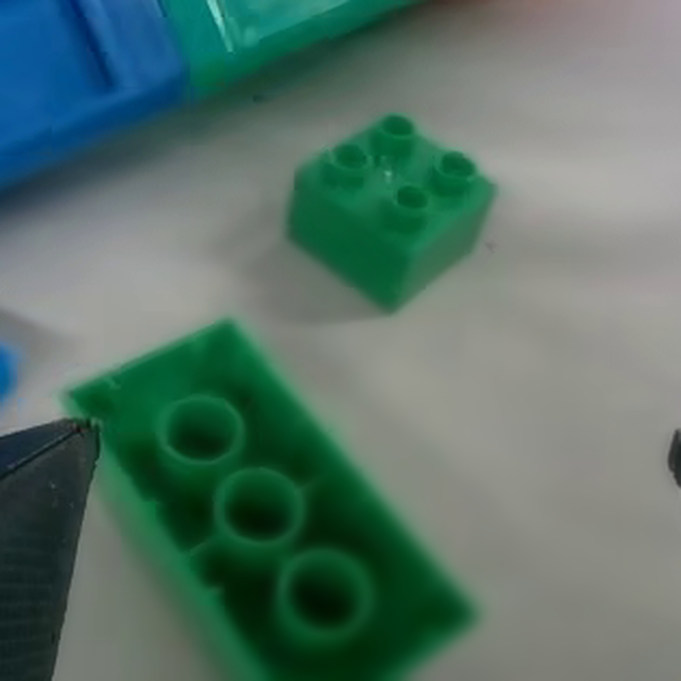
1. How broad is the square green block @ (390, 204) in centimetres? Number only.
4
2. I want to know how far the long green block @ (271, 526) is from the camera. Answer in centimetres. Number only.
14
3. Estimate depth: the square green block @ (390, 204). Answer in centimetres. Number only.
18
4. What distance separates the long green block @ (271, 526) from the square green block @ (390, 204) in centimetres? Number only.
8
